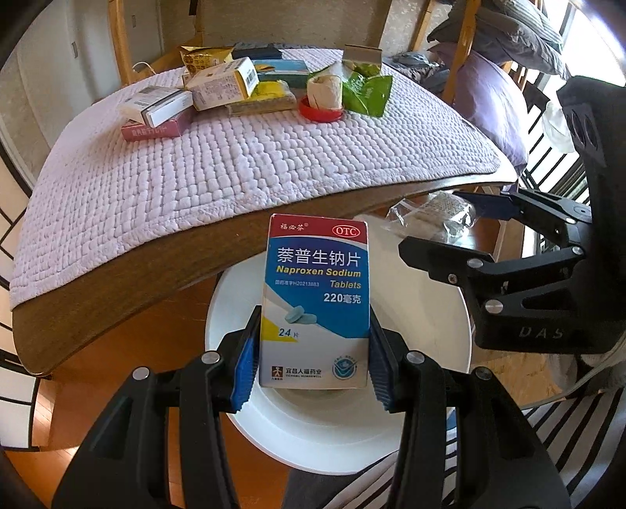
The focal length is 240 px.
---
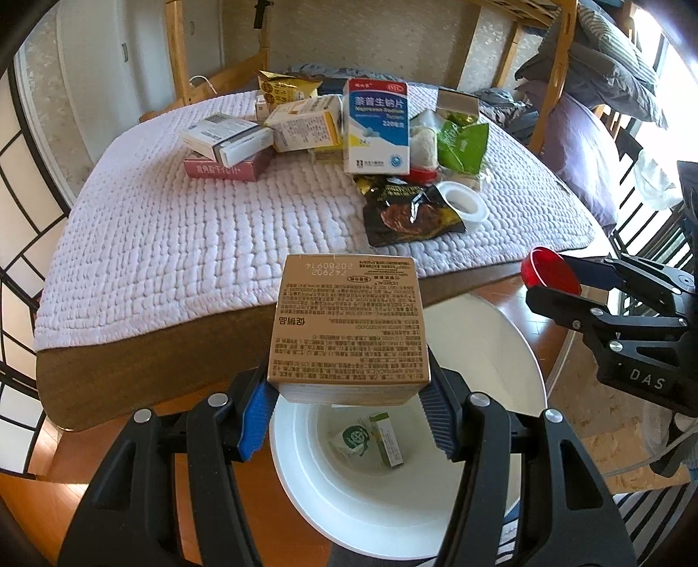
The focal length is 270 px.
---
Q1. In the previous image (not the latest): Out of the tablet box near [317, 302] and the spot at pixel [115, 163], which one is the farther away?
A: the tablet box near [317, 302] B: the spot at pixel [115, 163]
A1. B

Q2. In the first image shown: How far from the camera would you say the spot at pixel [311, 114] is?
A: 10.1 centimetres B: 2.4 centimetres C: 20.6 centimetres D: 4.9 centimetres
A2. C

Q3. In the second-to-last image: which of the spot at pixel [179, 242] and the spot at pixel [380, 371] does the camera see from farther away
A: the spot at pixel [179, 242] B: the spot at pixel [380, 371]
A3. A

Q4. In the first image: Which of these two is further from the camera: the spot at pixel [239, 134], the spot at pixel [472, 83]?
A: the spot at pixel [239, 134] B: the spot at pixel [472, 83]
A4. B

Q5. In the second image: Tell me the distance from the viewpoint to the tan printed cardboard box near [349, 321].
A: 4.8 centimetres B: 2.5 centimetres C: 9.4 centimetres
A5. C

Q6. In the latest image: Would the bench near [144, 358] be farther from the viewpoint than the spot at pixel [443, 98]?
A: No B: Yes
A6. A

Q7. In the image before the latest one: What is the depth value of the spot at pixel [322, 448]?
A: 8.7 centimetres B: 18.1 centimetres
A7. B

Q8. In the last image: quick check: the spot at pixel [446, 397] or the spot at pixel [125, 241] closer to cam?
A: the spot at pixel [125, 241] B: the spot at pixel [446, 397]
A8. B

